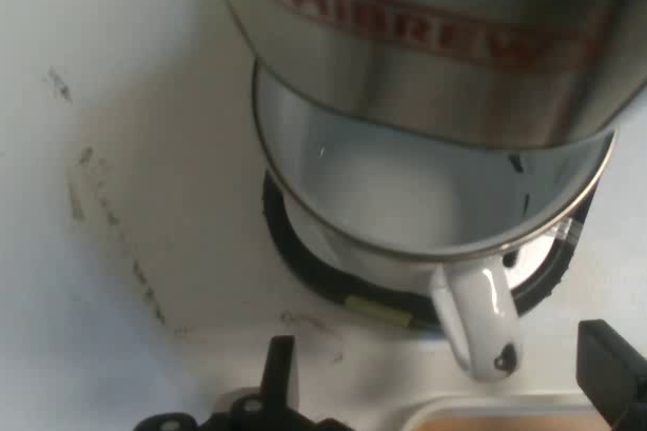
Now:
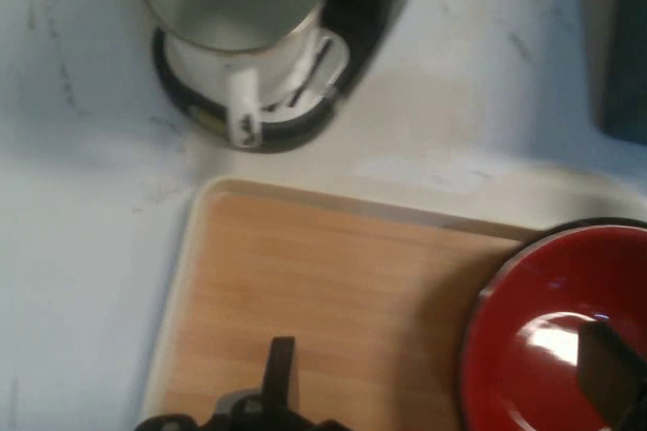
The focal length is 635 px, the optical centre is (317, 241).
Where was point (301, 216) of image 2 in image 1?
out of view
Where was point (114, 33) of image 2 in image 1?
[199, 197]
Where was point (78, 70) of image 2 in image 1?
[159, 265]
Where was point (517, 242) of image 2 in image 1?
out of view
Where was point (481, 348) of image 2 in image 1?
out of view
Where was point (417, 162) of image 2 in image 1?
out of view
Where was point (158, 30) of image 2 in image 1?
[269, 183]
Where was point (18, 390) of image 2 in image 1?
out of view
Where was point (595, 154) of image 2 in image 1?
out of view
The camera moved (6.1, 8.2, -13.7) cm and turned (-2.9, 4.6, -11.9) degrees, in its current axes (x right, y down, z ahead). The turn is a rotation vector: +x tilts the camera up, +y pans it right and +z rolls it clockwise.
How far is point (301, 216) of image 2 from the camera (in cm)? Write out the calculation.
In image 1: out of view, so can't triangulate
Estimated depth ≈ 36.6 cm
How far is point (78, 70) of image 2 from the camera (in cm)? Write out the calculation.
In image 1: (159, 265)
Lens distortion: small
Corrected for the turn = (159, 265) rotated by (2.9, -4.6, 11.9) degrees = (106, 194)
Shift in y = 194 - 70 = 124 px
Pixels from centre = 194 - 241 = -47 px
Depth = (focal length · move down - pixels from centre · move ahead) / shift = (635 · 8.2 - (-47) · (-13.7)) / 124 = (5207 - 643.9) / 124 = 4563.1 / 124 = 36.8 cm
